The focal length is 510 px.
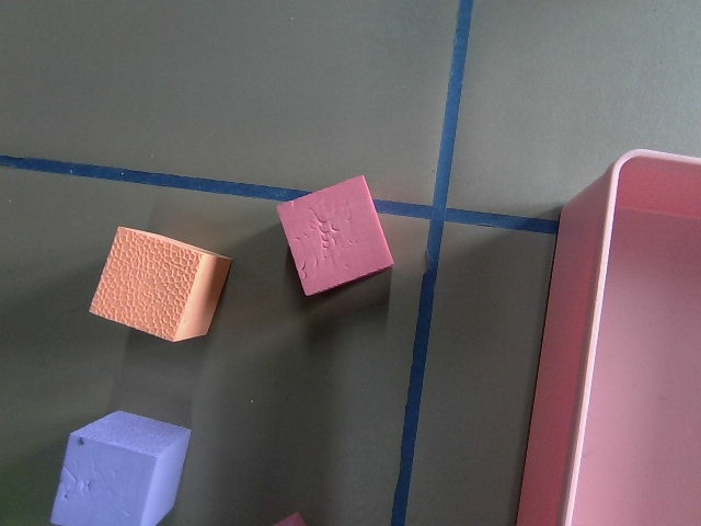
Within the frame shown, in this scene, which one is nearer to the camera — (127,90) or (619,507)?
(619,507)

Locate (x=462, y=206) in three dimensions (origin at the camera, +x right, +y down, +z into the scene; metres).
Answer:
(0.082, -0.041, 0.376)

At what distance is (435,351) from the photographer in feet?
1.221

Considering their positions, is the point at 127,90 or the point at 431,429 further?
the point at 127,90

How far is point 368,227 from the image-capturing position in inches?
12.65

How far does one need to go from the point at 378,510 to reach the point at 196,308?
0.196 metres

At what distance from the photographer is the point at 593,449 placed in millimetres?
360

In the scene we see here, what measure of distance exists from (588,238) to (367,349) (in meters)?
0.169

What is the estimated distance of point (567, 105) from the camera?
0.374m

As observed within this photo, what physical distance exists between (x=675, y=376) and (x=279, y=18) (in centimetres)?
39.4

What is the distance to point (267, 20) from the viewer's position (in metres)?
0.392

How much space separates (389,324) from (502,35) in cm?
23.3

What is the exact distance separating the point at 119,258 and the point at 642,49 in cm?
39.9

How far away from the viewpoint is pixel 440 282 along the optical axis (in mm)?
374

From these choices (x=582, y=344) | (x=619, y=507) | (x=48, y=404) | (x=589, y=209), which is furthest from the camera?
(x=48, y=404)

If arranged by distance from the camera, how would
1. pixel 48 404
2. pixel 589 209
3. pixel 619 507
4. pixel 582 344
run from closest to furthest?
pixel 582 344, pixel 589 209, pixel 619 507, pixel 48 404

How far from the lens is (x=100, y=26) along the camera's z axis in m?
0.401

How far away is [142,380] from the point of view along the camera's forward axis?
385 millimetres

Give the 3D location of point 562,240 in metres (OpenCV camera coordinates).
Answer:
(0.146, -0.014, 0.352)

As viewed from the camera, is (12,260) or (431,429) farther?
(12,260)

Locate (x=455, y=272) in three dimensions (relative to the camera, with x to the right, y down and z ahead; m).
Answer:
(0.076, 0.008, 0.374)

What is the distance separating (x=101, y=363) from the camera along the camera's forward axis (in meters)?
0.388

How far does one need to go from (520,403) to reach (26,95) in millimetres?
449
